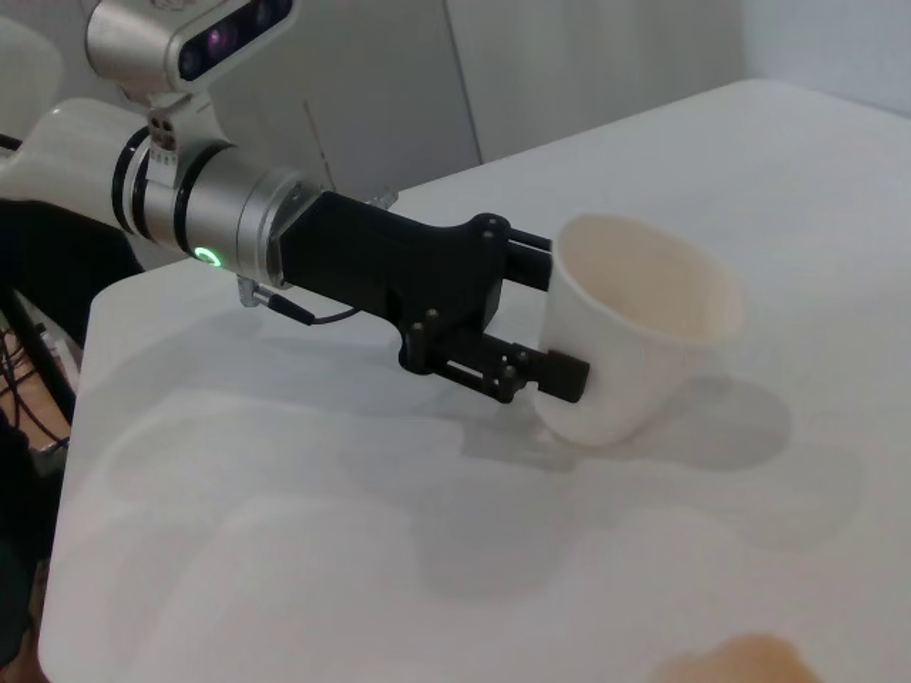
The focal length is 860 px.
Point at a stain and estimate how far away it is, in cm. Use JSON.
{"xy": [748, 658], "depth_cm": 28.6}
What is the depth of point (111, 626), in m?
0.355
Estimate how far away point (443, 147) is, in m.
2.114
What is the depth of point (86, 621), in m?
0.361
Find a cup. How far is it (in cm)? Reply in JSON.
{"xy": [644, 306], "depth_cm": 37.7}
